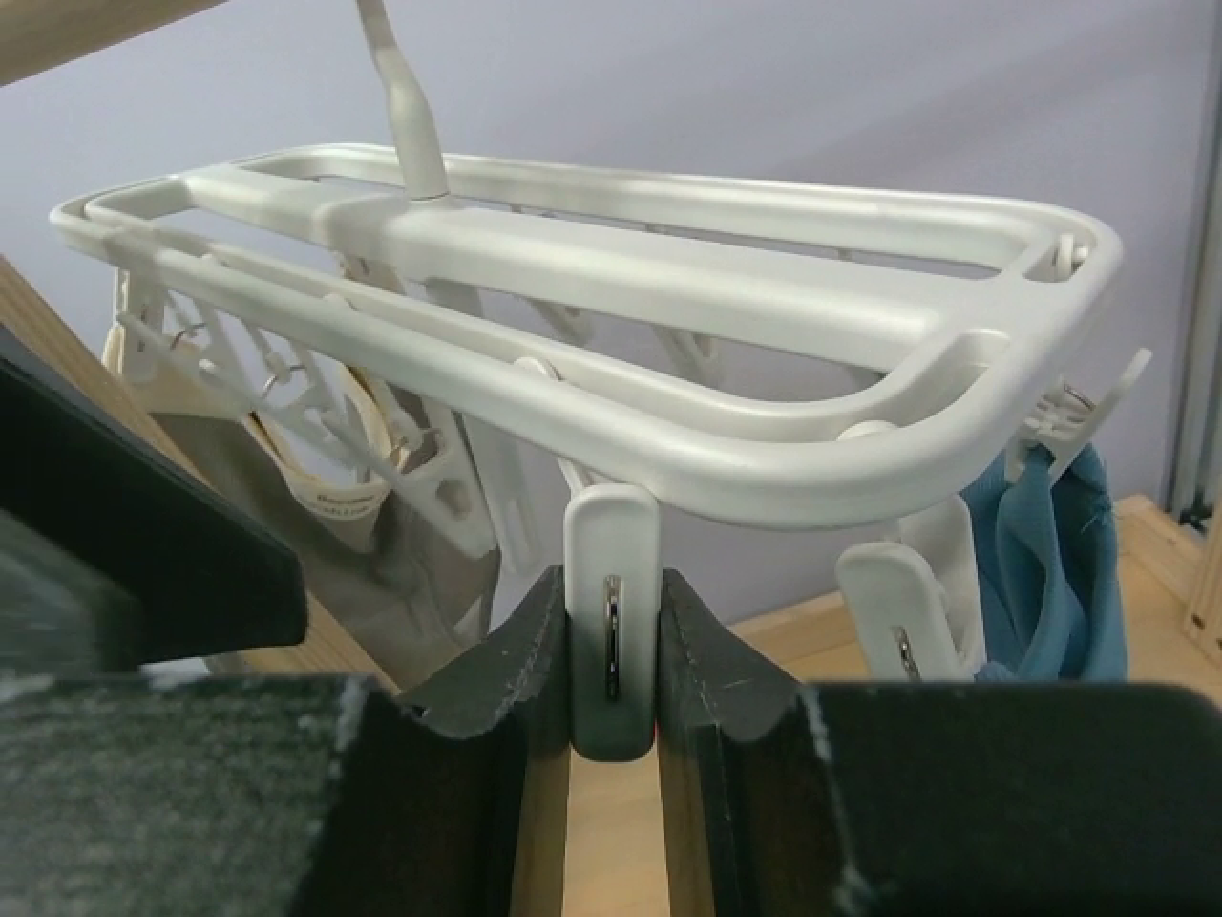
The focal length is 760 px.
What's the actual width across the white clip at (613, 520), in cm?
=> Just about 1.5 centimetres.
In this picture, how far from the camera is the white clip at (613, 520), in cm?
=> Roughly 11.5 centimetres from the viewpoint.
